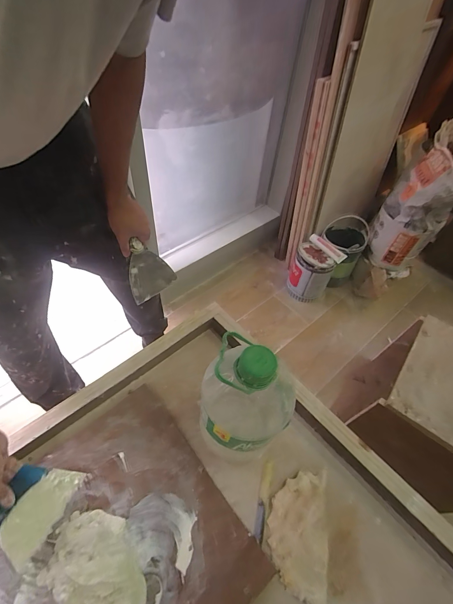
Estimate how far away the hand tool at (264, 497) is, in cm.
55.2
